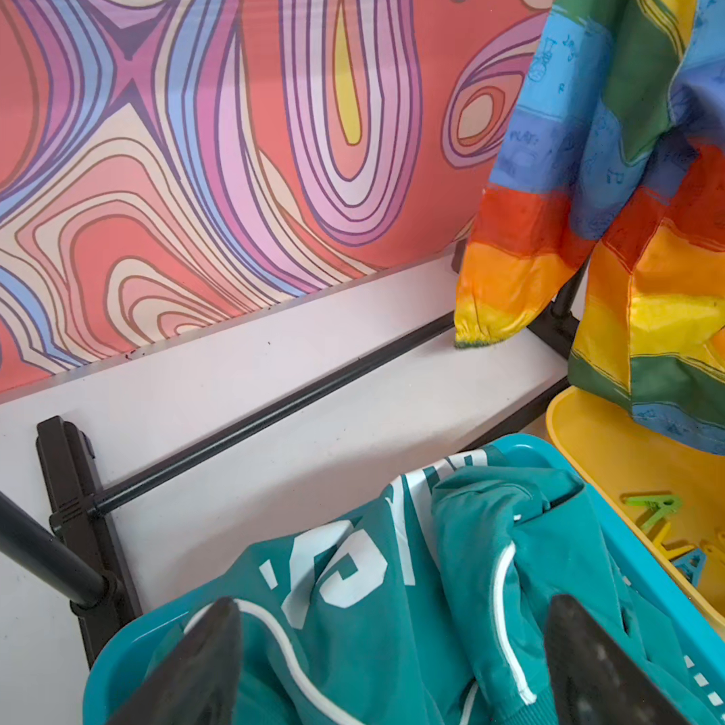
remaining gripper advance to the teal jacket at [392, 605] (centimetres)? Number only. 8.0
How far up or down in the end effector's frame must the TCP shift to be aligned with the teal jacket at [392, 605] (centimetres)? down: 10.0
